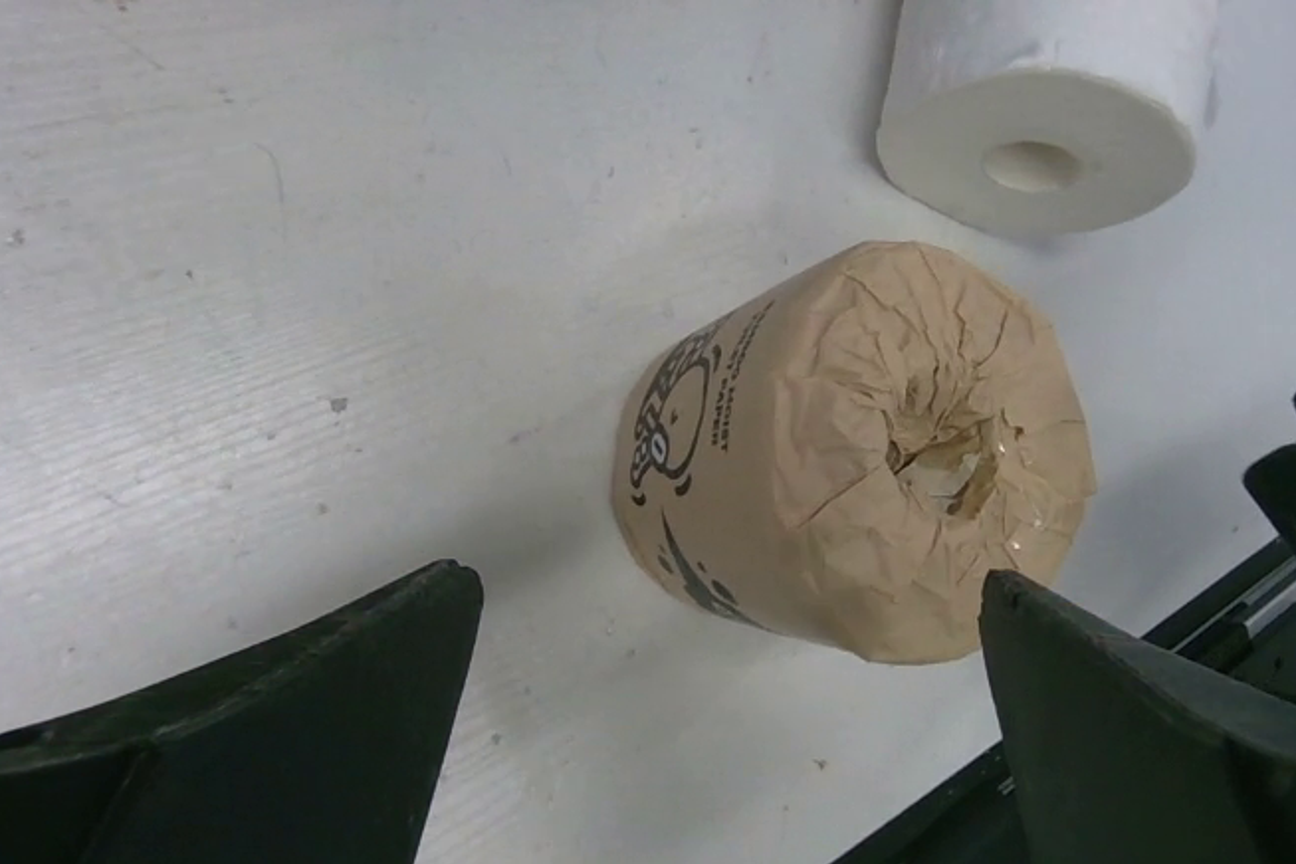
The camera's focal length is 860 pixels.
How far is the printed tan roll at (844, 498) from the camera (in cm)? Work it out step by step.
Physical span: about 10.0 cm
Edges: (804, 636), (920, 244)
Span in pixels = sqrt((920 - 804)^2 + (636 - 244)^2) = 409 px
Depth = focal length * physical span / span in pixels = 860 * 10.0 / 409 = 21.0 cm
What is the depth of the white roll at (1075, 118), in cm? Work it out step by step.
Physical span: about 10.4 cm
Edges: (882, 118), (1201, 118)
Span in pixels = 1201 - 882 = 319 px
Depth = focal length * physical span / span in pixels = 860 * 10.4 / 319 = 28.0 cm
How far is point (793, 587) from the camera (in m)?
0.201
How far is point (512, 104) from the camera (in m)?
0.282
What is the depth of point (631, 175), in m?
0.300
